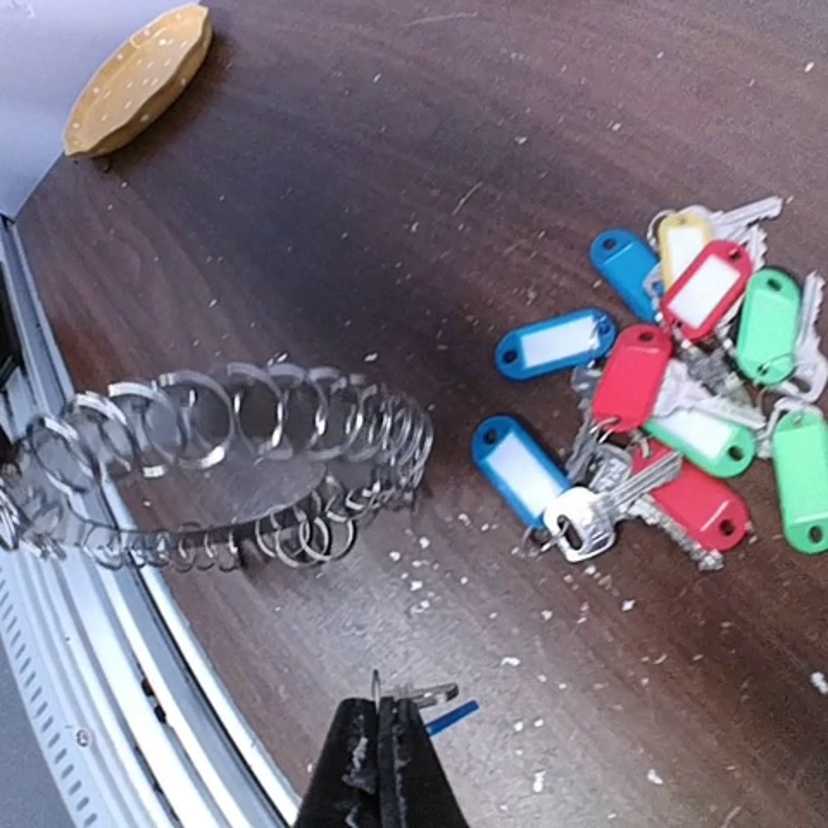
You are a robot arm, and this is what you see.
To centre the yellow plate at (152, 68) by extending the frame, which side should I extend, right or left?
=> left
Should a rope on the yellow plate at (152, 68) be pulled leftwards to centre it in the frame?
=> no
